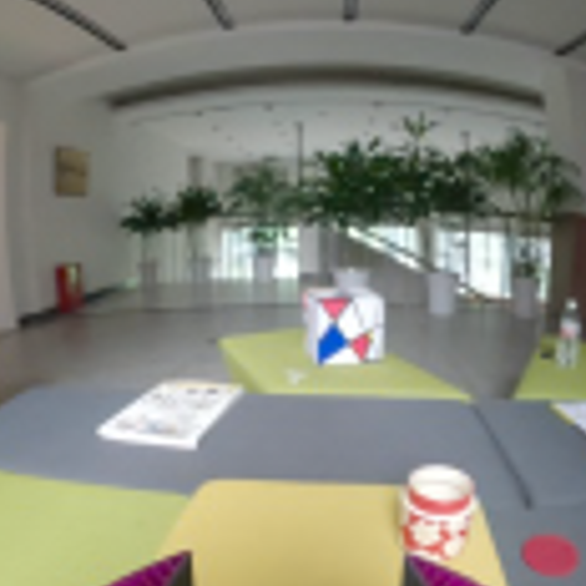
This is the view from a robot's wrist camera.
Question: Distance of the flat white sheet at (169,416) from the lens?
Answer: 0.97 m or so.

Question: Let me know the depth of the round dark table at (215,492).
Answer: I can't tell, because I don't see any round dark table.

Question: table visible? (yes/no)
Answer: yes

Question: When you look at this picture and think about how far things are from the camera, which would you say is nearer, point (280,310) or point (118,143)?
Answer: Looks like point (280,310).

